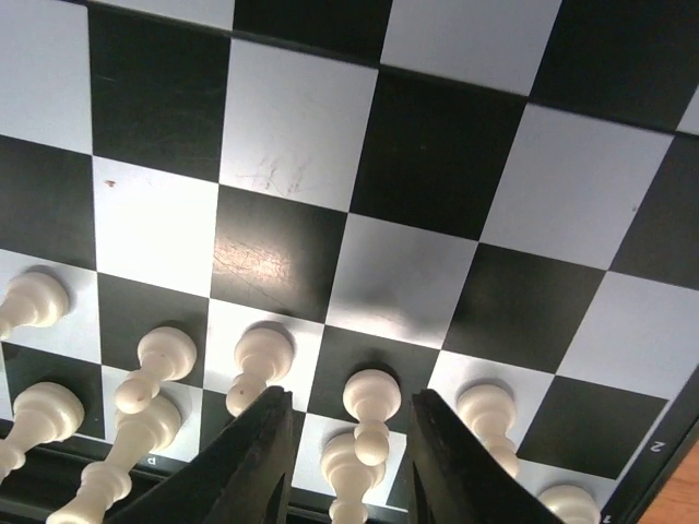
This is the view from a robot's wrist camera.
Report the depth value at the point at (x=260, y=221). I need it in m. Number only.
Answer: 0.104
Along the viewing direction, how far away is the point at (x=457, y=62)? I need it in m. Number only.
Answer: 0.086
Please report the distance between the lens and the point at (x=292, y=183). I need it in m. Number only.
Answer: 0.099
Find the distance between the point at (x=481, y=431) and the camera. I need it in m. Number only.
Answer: 0.109
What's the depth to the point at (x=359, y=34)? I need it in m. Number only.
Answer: 0.086
